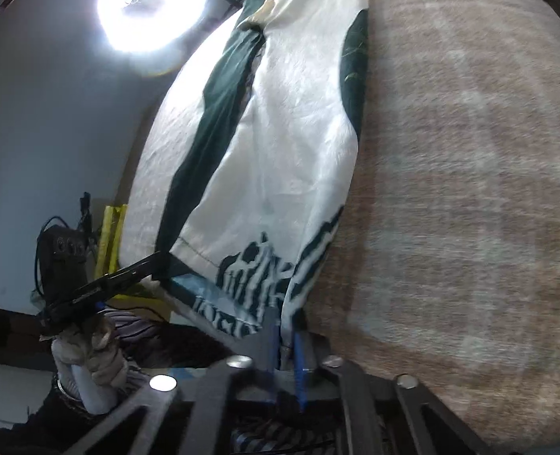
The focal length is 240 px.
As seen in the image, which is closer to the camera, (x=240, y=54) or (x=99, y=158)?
(x=240, y=54)

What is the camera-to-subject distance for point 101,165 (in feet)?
6.532

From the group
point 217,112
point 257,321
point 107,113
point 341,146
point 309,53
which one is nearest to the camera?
point 341,146

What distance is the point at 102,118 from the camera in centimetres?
183.9

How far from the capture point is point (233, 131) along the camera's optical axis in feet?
0.658

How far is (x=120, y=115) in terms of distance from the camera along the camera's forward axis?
6.493 ft

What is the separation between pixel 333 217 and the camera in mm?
112

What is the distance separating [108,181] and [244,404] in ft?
9.112

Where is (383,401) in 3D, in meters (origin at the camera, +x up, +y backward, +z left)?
(-0.054, -0.057, -0.033)

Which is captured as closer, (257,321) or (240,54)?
(257,321)

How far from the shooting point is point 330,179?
0.372ft

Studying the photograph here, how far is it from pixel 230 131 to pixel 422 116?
15.8 centimetres

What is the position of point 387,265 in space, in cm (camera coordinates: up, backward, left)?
(-1.7, -10.6, -5.1)

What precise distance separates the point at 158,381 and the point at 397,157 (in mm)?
141

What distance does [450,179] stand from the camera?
0.089m

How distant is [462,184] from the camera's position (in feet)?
0.277

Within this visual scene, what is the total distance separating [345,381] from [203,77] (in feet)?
1.362

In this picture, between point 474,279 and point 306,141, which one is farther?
point 306,141

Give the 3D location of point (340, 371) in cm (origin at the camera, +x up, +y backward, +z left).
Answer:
(-4.8, -7.0, -2.1)

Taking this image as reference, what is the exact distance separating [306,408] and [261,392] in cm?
1.6

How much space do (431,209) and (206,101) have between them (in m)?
0.274

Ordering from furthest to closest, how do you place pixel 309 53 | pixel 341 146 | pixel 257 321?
pixel 309 53 > pixel 257 321 > pixel 341 146

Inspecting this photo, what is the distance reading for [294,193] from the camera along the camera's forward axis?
0.447ft
